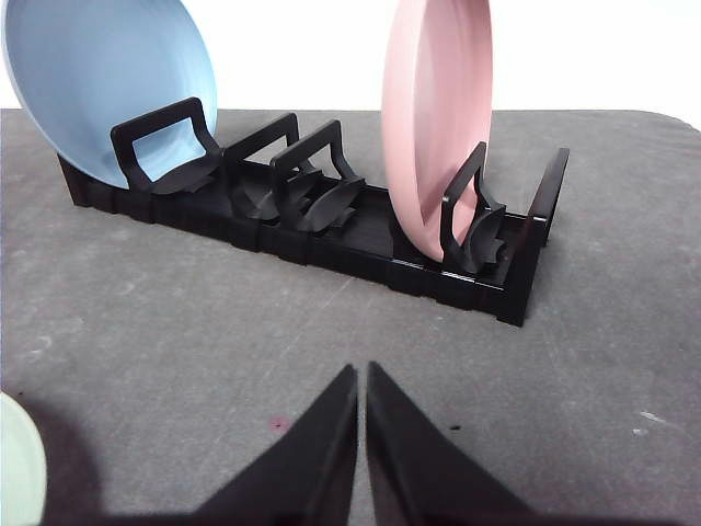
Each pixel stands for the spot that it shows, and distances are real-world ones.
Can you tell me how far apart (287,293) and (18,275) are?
0.199 metres

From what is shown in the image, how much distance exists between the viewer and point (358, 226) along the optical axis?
0.419 metres

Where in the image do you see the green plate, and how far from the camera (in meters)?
(16,465), 0.220 meters

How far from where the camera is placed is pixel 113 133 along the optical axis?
0.398m

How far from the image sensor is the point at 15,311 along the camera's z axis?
1.073 feet

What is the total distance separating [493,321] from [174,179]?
306mm

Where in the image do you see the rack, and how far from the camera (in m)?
[318, 220], 0.387 m

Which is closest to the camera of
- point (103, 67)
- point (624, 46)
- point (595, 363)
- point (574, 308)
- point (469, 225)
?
point (595, 363)

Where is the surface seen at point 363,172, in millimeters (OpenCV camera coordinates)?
(3, -94, 522)

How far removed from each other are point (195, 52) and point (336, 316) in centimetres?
33.0

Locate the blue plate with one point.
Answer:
(103, 76)

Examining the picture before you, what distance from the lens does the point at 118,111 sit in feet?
1.441

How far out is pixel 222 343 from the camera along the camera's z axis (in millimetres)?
304

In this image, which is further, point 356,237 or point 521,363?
point 356,237

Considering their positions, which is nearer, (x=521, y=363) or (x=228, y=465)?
(x=228, y=465)

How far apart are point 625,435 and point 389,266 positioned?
6.62 inches

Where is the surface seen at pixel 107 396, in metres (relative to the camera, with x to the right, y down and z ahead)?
(-0.136, 0.073, 0.269)

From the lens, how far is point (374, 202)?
1.467 feet

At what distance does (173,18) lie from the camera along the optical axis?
0.471 metres

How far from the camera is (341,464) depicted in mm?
87
